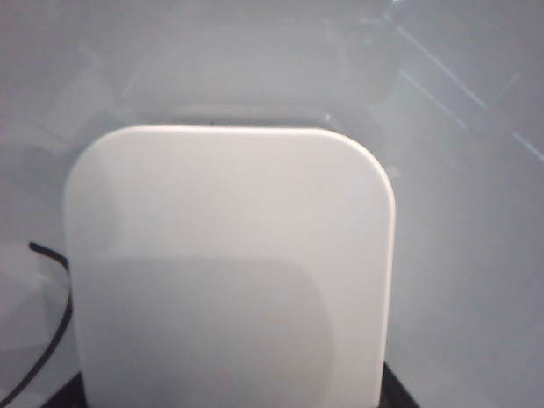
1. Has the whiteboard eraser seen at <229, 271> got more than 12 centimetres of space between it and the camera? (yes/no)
No.
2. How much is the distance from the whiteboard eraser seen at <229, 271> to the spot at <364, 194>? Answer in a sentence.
Measured in 3D, the distance from the whiteboard eraser seen at <229, 271> to the spot at <364, 194> is 3.2 centimetres.
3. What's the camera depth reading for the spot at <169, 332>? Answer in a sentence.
The spot at <169, 332> has a depth from the camera of 8.5 centimetres.
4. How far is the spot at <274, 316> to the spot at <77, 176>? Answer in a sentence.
distance from the spot at <274, 316> to the spot at <77, 176> is roughly 4.8 centimetres
